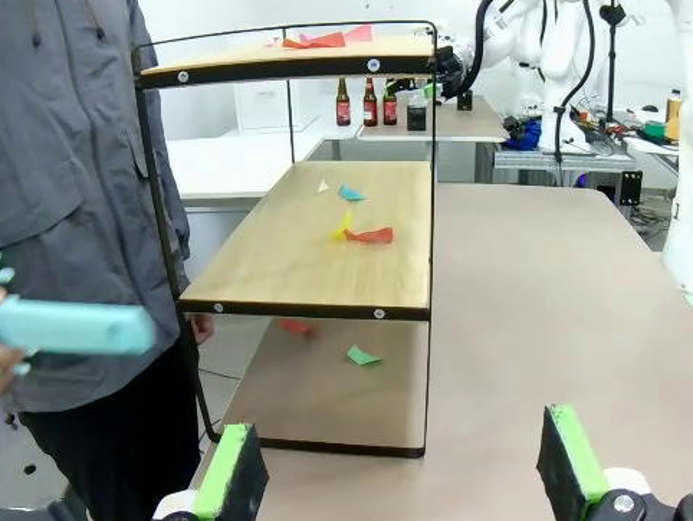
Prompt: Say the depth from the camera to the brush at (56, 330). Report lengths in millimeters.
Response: roughly 273mm

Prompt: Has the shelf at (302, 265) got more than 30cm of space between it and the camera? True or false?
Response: true

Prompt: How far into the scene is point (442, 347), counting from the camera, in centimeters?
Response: roughly 59.8cm

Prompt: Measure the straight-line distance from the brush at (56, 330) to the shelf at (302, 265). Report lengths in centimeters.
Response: roughly 22.2cm

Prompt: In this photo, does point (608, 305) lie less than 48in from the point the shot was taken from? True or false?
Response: true

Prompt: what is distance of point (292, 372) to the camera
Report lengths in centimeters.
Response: roughly 57.4cm

